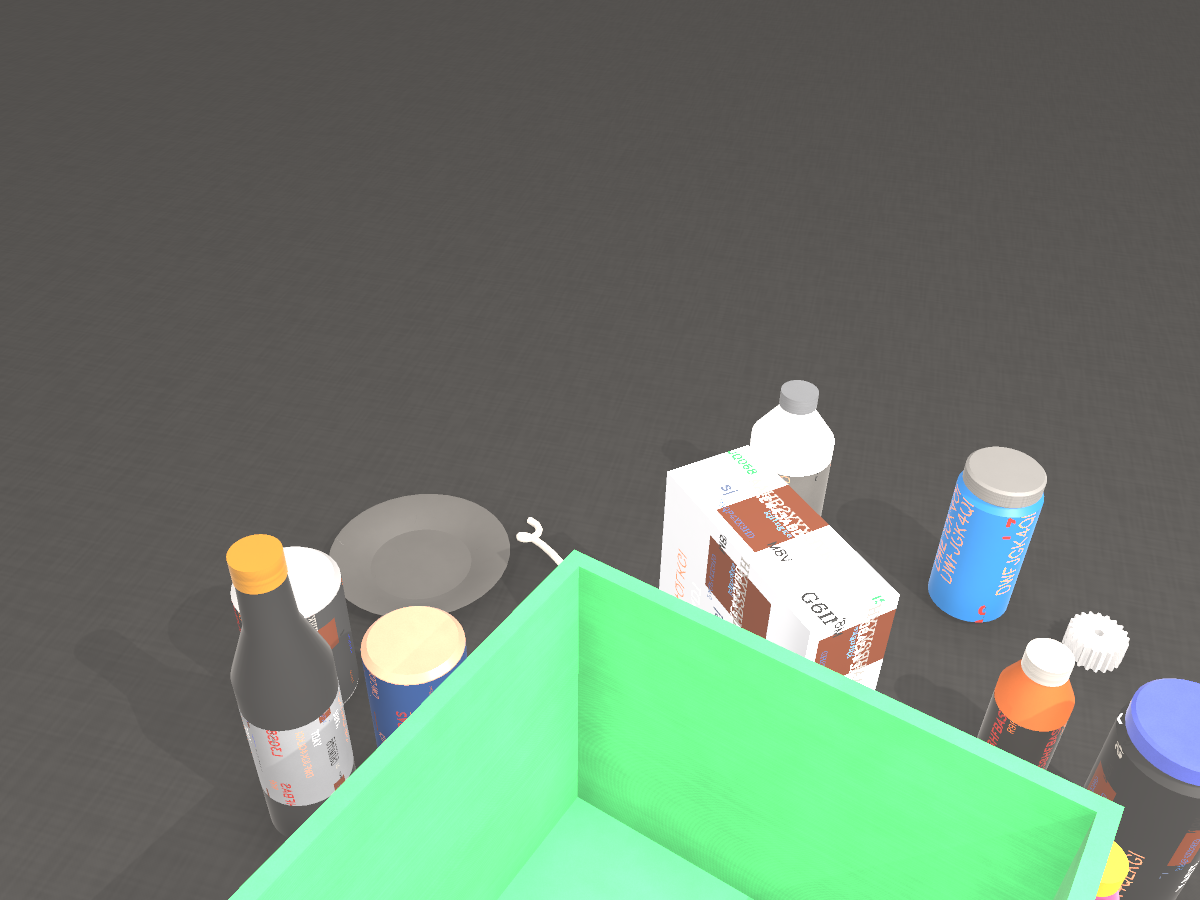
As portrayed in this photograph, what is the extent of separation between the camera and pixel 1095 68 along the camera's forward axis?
6.309ft

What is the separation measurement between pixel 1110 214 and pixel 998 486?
0.845 meters

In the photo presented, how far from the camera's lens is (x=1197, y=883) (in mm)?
706

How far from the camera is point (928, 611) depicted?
0.891 meters

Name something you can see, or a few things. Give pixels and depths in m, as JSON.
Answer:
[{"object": "plate", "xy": [420, 554], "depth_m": 0.928}, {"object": "gear", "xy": [1096, 641], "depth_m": 0.840}]

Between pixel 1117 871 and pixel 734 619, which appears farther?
pixel 734 619

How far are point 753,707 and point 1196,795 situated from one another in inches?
9.85

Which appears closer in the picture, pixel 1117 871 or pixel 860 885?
pixel 1117 871

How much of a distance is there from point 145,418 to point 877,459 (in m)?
0.712

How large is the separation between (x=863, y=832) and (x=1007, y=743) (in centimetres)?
19.0

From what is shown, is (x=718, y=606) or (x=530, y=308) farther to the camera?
(x=530, y=308)

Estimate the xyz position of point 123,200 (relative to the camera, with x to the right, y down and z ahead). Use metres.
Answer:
(-0.631, -0.330, 1.456)

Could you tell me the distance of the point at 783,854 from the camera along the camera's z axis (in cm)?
64.6

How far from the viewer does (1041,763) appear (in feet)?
2.423

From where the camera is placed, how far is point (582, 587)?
0.620 meters

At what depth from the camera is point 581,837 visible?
0.722 m

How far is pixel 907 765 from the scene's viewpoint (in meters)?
0.547

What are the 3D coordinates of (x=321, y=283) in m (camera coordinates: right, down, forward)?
(-0.327, -0.196, 1.292)
